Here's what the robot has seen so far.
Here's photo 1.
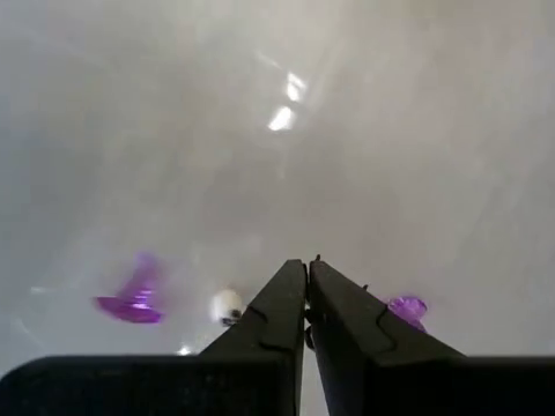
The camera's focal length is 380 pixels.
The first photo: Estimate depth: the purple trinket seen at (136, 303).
14.3 cm
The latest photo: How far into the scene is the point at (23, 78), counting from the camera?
11.7 cm
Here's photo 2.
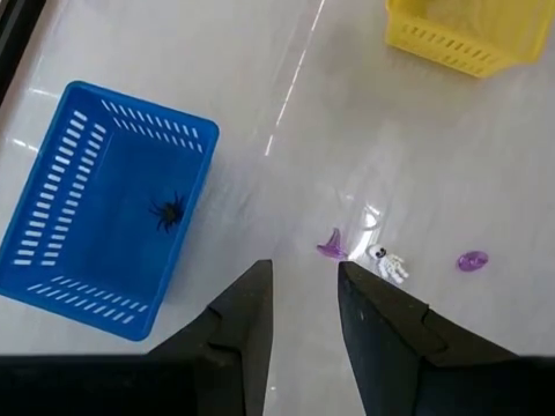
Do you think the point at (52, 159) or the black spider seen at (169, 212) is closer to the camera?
the point at (52, 159)
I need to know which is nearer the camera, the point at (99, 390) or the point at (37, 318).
the point at (99, 390)
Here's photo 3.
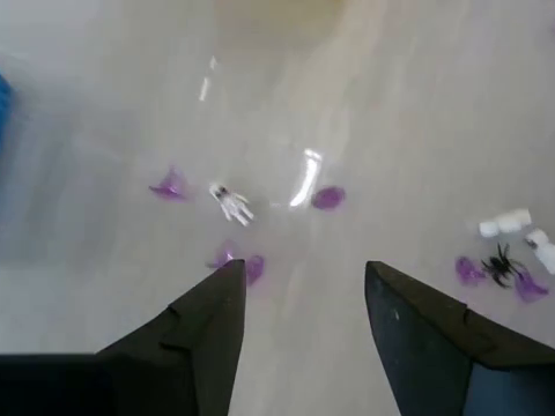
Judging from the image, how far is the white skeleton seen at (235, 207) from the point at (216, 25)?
12.7 cm
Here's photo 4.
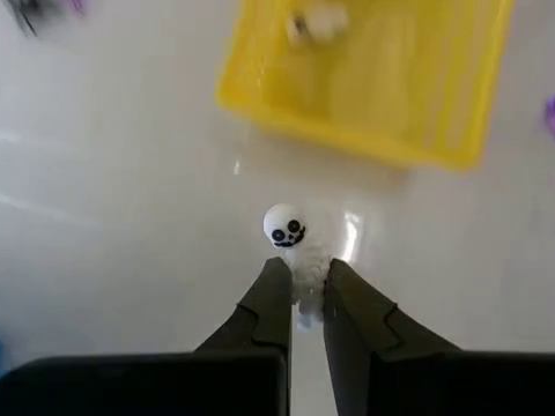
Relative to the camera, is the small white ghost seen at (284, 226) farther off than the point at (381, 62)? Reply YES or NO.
NO
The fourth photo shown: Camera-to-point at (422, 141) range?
19.9 cm
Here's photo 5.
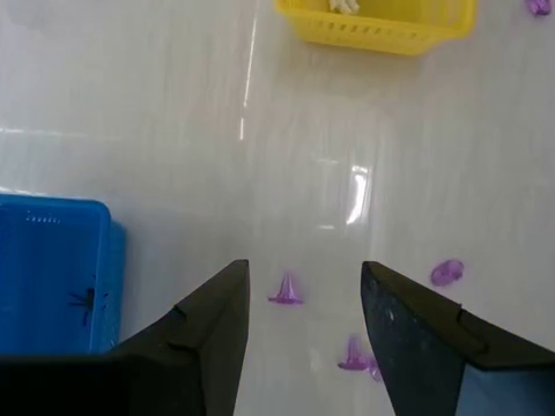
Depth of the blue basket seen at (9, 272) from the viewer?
25.7 cm
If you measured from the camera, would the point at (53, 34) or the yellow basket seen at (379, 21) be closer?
the yellow basket seen at (379, 21)
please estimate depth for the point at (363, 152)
26.4 cm
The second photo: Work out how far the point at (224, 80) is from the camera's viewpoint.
31.9 cm
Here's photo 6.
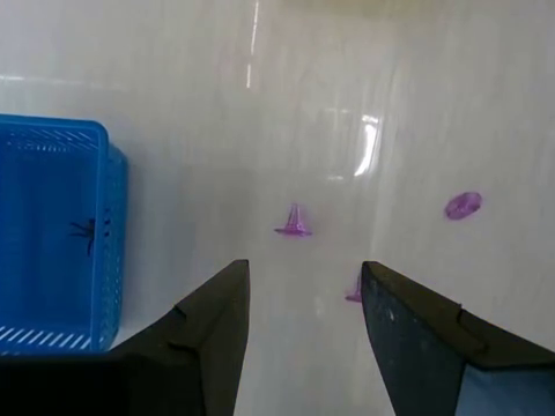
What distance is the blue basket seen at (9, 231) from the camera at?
25.2 cm
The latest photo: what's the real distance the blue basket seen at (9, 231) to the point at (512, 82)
34.9 cm
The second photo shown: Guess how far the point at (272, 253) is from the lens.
30.1 cm
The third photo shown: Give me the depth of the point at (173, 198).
25.8 cm
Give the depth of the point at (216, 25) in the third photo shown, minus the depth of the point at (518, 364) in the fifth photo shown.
21.2 cm
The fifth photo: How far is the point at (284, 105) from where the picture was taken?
26.7 cm
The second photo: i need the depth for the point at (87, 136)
28.5 cm
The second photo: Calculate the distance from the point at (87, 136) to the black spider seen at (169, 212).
8.4 cm
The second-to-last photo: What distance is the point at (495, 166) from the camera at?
26.3 cm
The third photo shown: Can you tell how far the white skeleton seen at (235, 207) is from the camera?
26.3 cm
